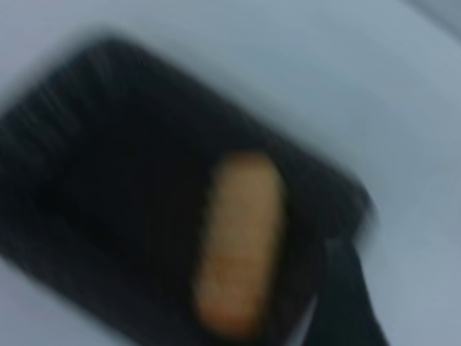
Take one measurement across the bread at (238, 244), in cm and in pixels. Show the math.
Physical size ≈ 6.2 cm
Opposite edges: (203, 238), (277, 251)
Size in pixels = √((277 - 203)² + (251 - 238)²) = 75 px
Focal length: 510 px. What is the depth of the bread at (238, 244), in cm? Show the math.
Distance = focal length × physical size / size in pixels = 510 × 6.2 / 75 = 42.2 cm
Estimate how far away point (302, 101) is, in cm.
52.9
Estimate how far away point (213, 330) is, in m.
0.38
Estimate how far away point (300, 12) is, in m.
0.57
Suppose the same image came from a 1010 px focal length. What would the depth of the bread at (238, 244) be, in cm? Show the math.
Distance = focal length × physical size / size in pixels = 1010 × 6.2 / 75 = 83.5 cm
